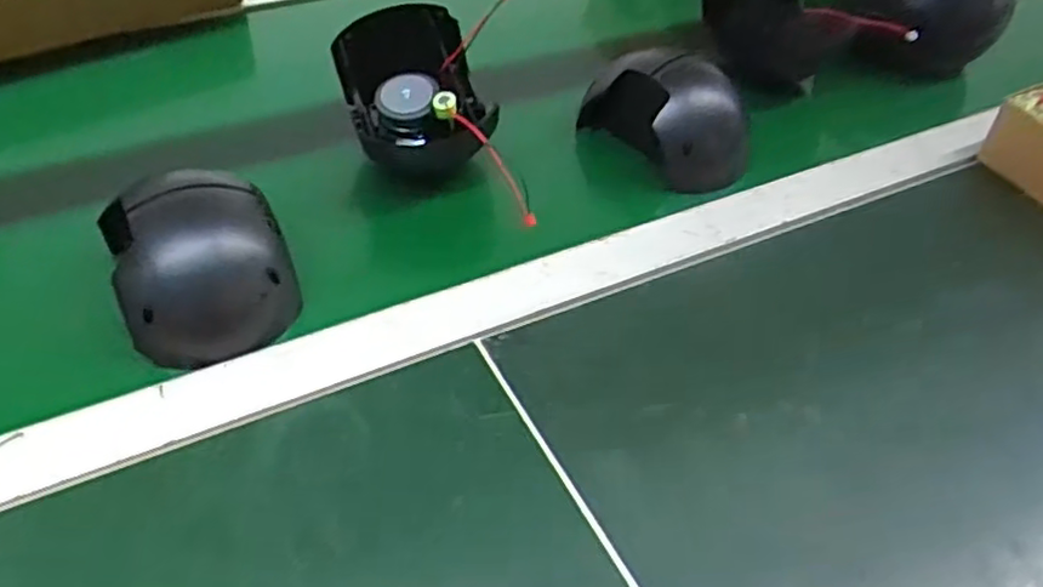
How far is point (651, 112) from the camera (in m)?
0.535
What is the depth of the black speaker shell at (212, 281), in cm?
43.1
